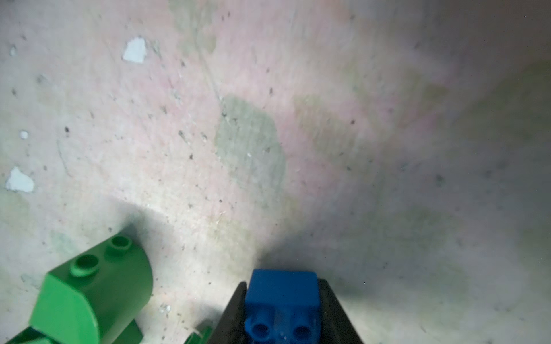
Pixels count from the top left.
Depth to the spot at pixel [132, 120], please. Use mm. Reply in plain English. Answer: The spot at pixel [132, 120] sits 92 mm from the camera.
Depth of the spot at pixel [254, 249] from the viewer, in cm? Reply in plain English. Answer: From the lens, the spot at pixel [254, 249] is about 10.1 cm away.
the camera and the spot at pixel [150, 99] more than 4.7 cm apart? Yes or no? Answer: yes
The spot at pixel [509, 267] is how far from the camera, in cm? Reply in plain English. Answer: The distance from the camera to the spot at pixel [509, 267] is 9.3 cm.
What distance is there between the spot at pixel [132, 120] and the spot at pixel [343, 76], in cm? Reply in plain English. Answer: Taking depth into account, the spot at pixel [132, 120] and the spot at pixel [343, 76] are 9.9 cm apart.
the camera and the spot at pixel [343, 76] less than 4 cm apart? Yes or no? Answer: no
